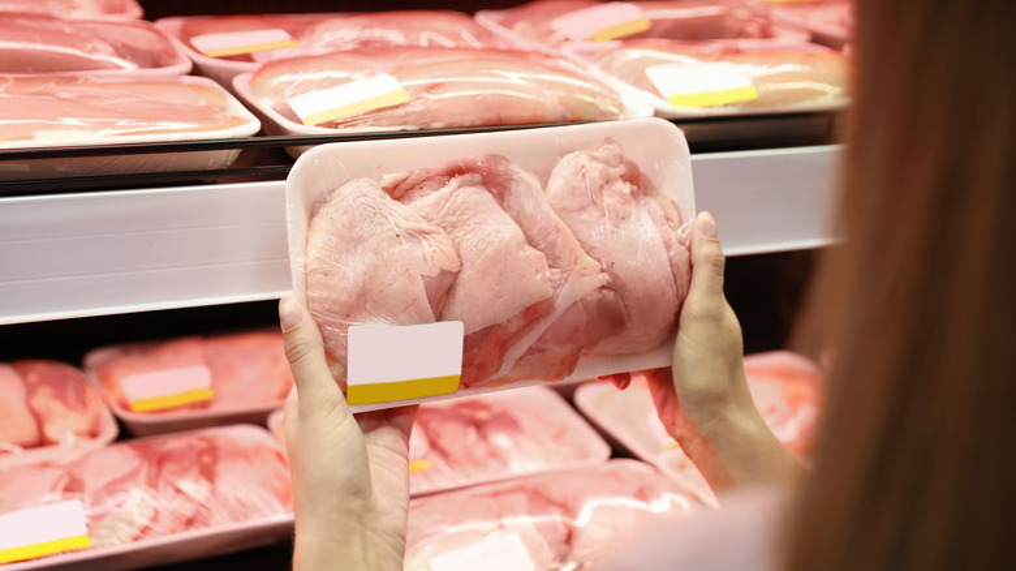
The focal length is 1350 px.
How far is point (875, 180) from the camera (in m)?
0.49
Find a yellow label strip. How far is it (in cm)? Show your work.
Pixel: (401, 390)
Opposite edges: (347, 396), (457, 383)
Span in pixels = √((457 - 347)² + (396 - 383)²) = 111 px
Physical span ≈ 6.1 cm
Distance = focal length · physical span / span in pixels = 1350 · 6.1 / 111 = 74.2 cm
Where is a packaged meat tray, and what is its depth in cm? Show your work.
Pixel: (425, 91)
Opposite edges: (237, 91), (644, 103)
Span in pixels = √((644 - 237)² + (103 - 91)²) = 407 px
Physical span ≈ 26.4 cm
Distance = focal length · physical span / span in pixels = 1350 · 26.4 / 407 = 87.6 cm
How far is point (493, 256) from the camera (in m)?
0.76
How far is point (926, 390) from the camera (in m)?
0.48
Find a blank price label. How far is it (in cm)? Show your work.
Pixel: (348, 99)
Opposite edges: (293, 111), (404, 89)
Span in pixels = √((404 - 293)² + (111 - 89)²) = 113 px
Physical span ≈ 7.1 cm
Distance = focal length · physical span / span in pixels = 1350 · 7.1 / 113 = 84.8 cm
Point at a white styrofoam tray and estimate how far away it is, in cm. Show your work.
Pixel: (524, 153)
Opposite edges: (285, 188), (692, 192)
Span in pixels = √((692 - 285)² + (192 - 188)²) = 407 px
Physical span ≈ 24.1 cm
Distance = focal length · physical span / span in pixels = 1350 · 24.1 / 407 = 79.9 cm
